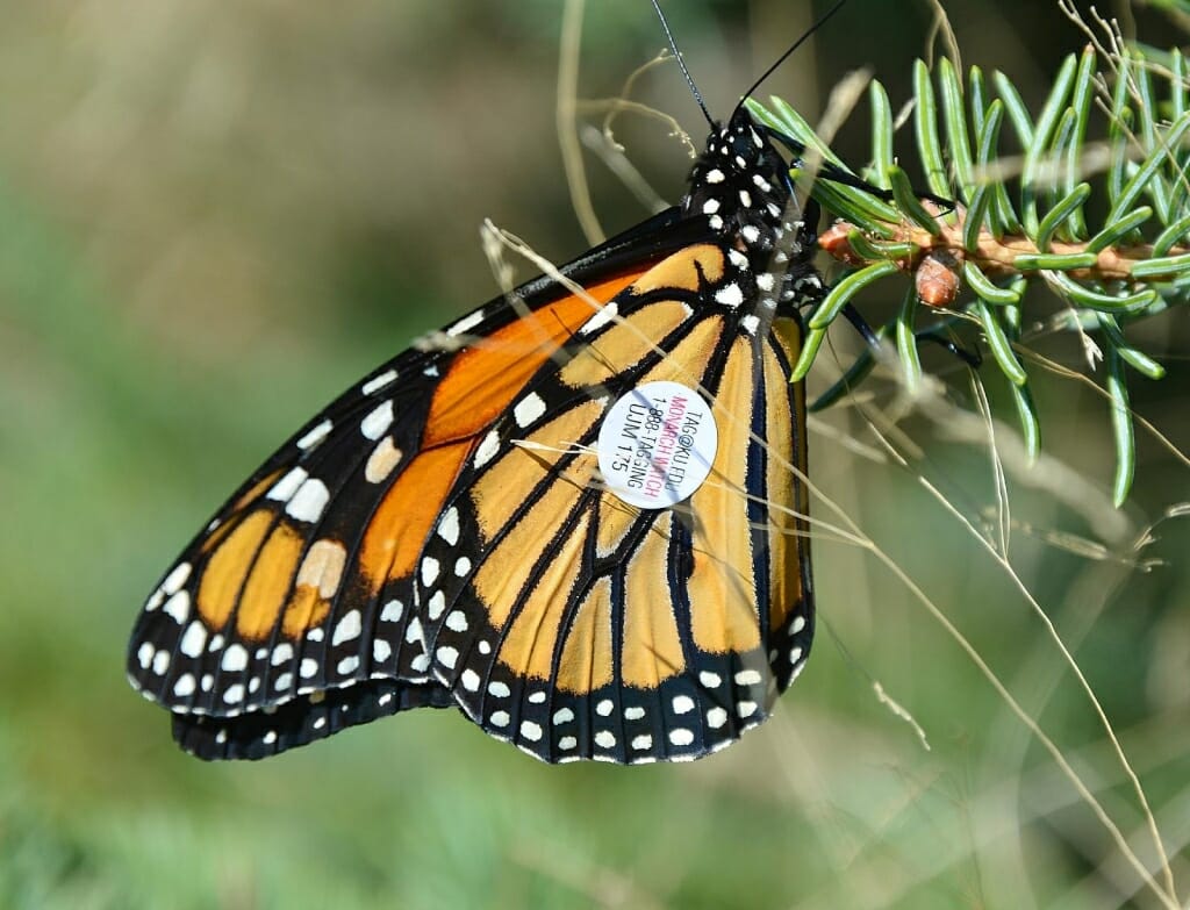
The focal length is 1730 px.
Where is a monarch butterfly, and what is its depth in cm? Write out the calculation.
Location: (532, 511)
Endpoints: (176, 738), (818, 298)
Apparent span = √((818 − 176)² + (738 − 298)²) = 778 px
Actual span ≈ 5.8 cm
Distance from the camera = focal length × actual span ÷ apparent span = 1730 × 5.8 ÷ 778 = 12.9 cm
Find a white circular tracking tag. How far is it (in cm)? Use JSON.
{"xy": [657, 444], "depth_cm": 11.7}
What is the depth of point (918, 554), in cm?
16.6
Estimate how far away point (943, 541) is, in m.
0.166
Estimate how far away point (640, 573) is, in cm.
12.9
